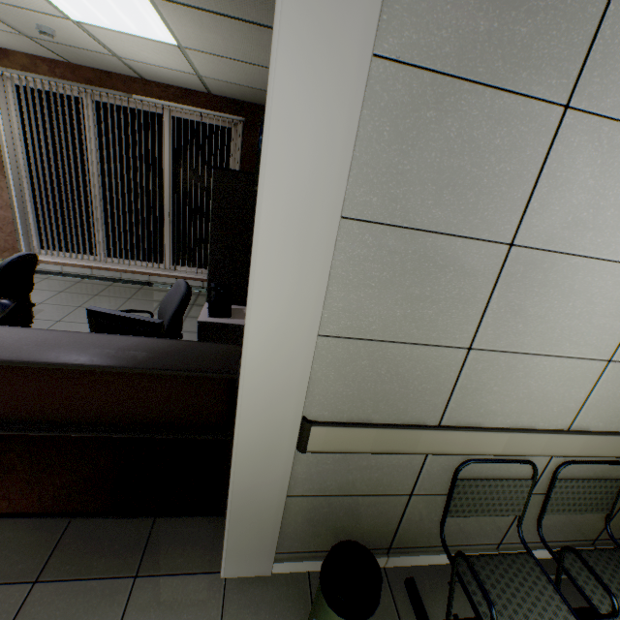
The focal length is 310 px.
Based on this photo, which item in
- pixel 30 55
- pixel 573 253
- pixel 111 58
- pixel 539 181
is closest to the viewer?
pixel 539 181

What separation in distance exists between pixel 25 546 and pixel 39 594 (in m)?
0.32

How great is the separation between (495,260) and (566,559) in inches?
73.0

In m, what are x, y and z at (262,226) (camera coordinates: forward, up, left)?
(1.08, 0.29, 0.17)

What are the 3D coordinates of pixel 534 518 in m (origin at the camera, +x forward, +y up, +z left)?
(2.07, -1.39, -1.50)

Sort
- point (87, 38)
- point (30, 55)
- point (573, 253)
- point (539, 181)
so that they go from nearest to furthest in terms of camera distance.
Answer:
1. point (539, 181)
2. point (573, 253)
3. point (87, 38)
4. point (30, 55)

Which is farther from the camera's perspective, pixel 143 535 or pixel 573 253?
pixel 143 535

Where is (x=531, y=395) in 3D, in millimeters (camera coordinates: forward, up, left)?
(1618, -448, -1155)

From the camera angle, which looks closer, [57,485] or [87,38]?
[57,485]

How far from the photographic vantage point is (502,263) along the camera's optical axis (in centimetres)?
130

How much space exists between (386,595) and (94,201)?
6695 millimetres

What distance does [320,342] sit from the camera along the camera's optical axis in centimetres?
133

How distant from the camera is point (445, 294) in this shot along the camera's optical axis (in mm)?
1316

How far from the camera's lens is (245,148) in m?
5.39

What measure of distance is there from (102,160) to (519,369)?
6.63 metres

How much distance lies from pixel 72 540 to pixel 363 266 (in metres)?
2.36

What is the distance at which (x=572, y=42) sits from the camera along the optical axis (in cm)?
101

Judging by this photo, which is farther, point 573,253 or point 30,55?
point 30,55

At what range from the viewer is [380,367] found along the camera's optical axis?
1.42 metres

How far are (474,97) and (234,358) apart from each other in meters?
1.59

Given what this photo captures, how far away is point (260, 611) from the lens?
1708mm

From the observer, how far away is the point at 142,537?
76.7 inches

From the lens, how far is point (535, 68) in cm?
103
